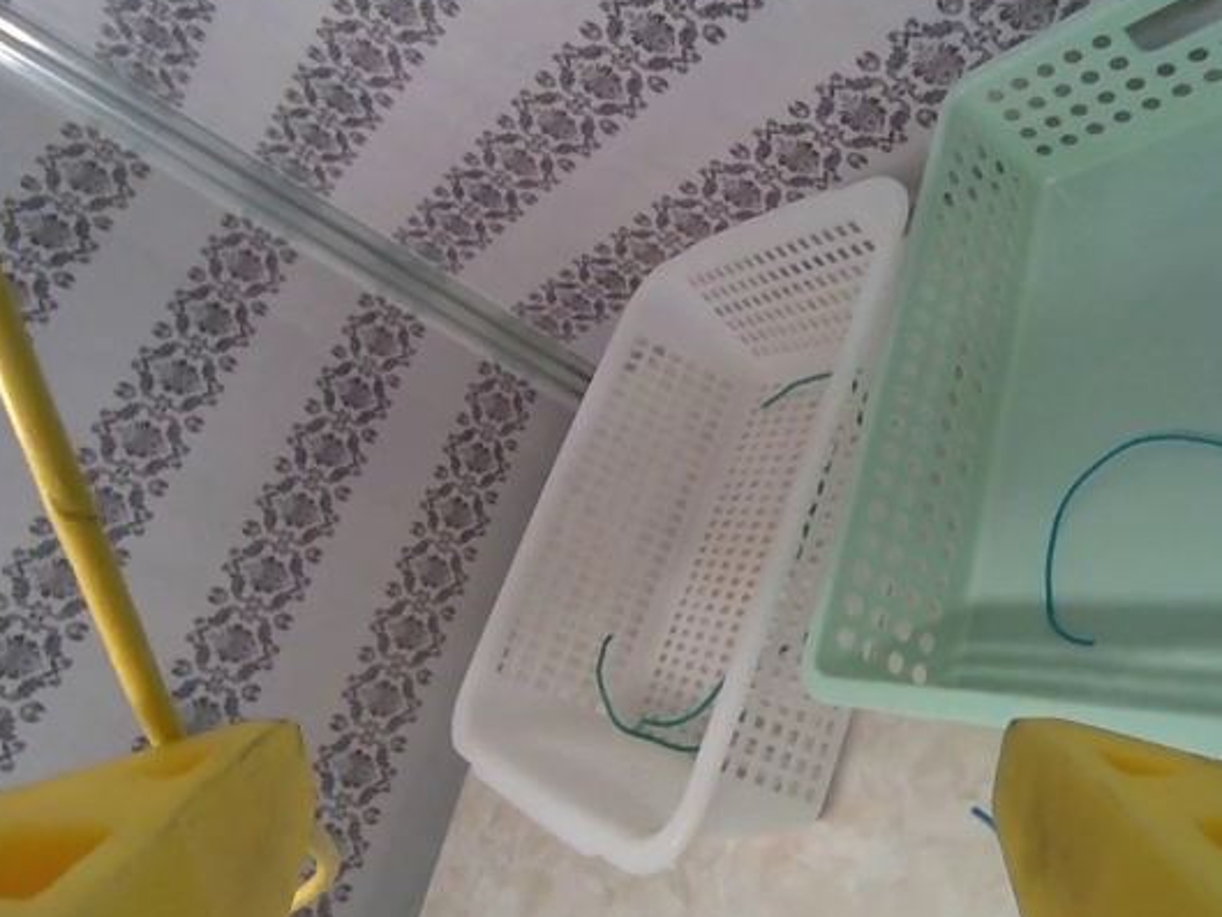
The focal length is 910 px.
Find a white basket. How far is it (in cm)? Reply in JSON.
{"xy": [708, 550], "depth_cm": 60.7}
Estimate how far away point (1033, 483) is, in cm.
42.5
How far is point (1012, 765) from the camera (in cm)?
9.0
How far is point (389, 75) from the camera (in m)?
0.669
